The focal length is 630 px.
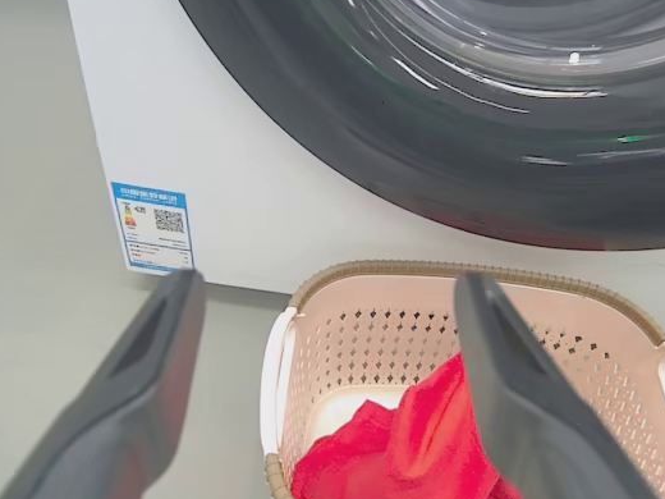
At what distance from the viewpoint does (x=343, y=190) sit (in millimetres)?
489

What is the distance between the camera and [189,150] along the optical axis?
0.48m

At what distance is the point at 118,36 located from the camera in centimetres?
42.0

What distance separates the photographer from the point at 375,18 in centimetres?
38.2

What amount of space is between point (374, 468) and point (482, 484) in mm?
60

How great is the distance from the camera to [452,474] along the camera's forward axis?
0.35 metres

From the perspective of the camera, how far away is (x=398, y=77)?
1.263 ft

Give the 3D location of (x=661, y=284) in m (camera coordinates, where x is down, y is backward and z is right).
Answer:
(0.030, -0.522, 0.275)

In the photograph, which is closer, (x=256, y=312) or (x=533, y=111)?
(x=533, y=111)

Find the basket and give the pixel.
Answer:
(495,275)

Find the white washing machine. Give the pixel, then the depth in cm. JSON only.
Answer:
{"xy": [164, 56], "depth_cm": 42.6}

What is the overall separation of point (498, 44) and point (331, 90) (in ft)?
0.37

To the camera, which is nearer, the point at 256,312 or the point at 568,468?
the point at 568,468

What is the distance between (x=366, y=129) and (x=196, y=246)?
22.7 centimetres

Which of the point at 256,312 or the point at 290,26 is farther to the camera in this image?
the point at 256,312

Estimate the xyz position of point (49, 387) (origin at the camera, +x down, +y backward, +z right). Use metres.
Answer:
(0.115, -0.539, -0.237)

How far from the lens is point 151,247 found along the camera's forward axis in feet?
1.89

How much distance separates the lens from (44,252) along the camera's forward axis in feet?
2.09

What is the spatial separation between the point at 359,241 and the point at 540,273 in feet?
0.48
